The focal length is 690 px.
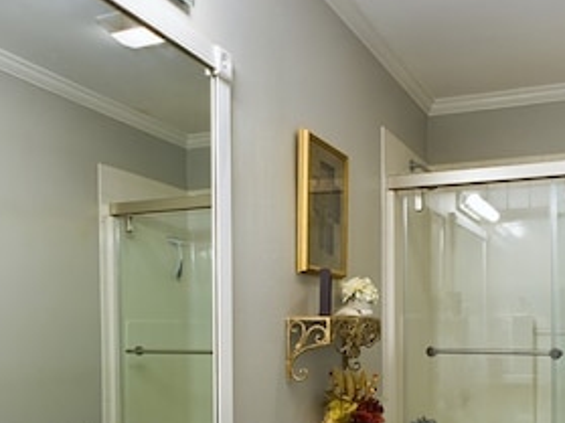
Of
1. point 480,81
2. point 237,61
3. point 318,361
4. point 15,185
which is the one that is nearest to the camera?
point 15,185

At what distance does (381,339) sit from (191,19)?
1.71 metres

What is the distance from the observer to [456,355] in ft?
10.4

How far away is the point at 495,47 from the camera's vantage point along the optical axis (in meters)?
3.14

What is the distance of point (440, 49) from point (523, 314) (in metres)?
1.25

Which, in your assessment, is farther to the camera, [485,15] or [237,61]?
[485,15]

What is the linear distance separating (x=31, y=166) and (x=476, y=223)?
7.83 feet

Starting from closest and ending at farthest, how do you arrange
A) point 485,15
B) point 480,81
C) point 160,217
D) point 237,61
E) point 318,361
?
point 160,217 < point 237,61 < point 318,361 < point 485,15 < point 480,81

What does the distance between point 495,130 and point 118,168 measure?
108 inches

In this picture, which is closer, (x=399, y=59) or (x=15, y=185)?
(x=15, y=185)

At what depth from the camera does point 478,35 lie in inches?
119

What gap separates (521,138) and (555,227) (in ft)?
2.77

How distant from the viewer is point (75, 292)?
4.39 feet

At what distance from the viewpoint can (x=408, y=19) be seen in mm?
2876

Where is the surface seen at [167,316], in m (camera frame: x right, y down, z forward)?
(-0.26, 0.25, 1.60)

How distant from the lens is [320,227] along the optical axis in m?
2.38

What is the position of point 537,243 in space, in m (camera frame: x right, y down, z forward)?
(1.15, 0.15, 3.07)

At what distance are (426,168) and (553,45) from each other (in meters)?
0.91

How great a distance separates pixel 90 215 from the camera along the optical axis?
1393 mm

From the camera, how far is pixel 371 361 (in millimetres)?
2835

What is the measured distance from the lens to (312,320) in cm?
213

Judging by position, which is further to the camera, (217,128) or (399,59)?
(399,59)

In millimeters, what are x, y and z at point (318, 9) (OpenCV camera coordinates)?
(135, -706, 2554)
